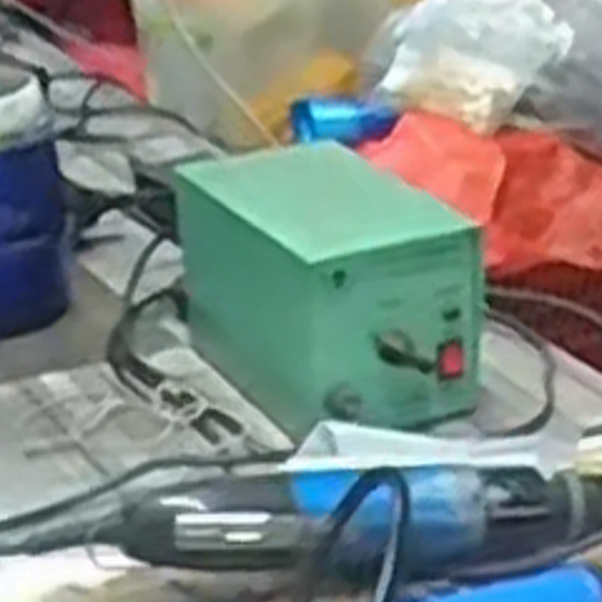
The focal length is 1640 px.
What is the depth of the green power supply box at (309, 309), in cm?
81.6
